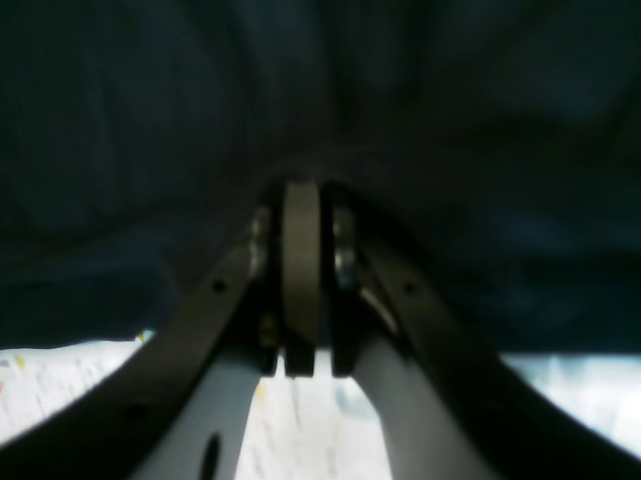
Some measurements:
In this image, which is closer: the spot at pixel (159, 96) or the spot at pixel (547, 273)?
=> The spot at pixel (547, 273) is in front.
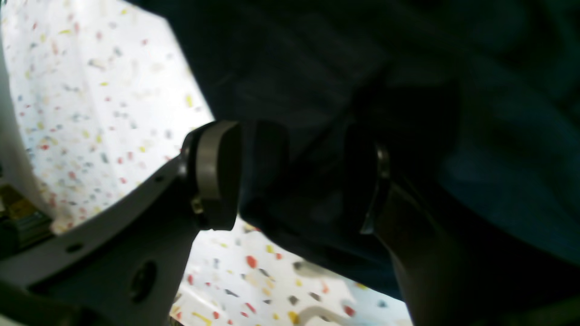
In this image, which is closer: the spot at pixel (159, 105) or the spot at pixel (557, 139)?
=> The spot at pixel (557, 139) is in front.
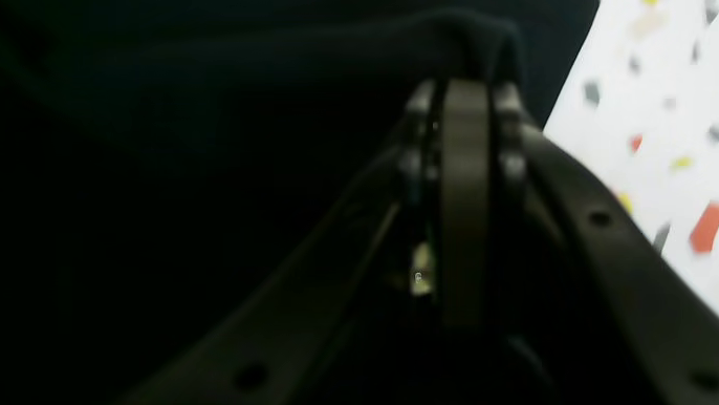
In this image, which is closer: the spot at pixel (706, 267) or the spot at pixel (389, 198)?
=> The spot at pixel (389, 198) is in front.
